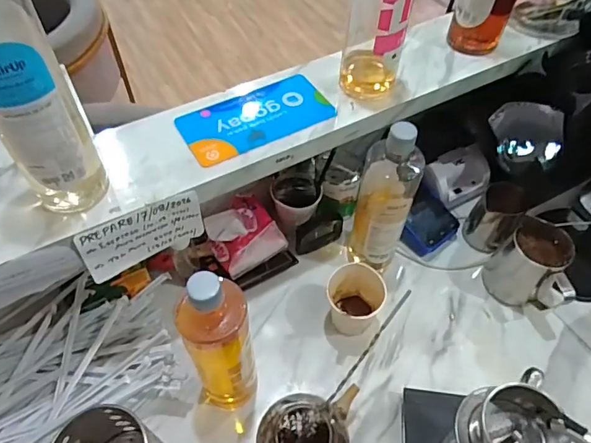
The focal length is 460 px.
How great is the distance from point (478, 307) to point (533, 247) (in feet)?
0.388

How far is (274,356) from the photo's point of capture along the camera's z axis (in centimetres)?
63.0

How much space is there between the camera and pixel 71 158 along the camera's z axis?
41.2 cm

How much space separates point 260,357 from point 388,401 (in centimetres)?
17.8

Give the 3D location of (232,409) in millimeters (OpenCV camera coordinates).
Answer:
(-82, 243, 588)

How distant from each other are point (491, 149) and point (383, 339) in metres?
0.357

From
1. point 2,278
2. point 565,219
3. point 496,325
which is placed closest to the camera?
point 2,278

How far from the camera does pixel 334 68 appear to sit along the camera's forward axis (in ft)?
1.953

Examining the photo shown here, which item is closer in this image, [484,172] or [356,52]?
[356,52]

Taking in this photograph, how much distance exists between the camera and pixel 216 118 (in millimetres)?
539

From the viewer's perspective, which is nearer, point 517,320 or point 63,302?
point 63,302

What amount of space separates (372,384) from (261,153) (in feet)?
1.114

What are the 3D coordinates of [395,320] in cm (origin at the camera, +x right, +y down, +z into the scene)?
(14.3, 14.3, 66.1)

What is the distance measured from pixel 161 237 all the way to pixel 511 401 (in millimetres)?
392

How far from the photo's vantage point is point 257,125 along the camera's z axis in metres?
0.536

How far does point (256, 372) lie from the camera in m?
0.614

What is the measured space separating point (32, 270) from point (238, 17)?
8.112 feet

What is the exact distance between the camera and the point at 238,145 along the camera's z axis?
517 millimetres

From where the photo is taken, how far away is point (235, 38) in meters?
2.455

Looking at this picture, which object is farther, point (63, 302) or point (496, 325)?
point (496, 325)

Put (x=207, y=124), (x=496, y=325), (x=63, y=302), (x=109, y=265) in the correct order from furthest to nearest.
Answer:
(x=496, y=325) → (x=63, y=302) → (x=207, y=124) → (x=109, y=265)

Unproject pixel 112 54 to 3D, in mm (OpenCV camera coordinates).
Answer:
(-651, -595, 1607)

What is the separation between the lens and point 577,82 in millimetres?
657
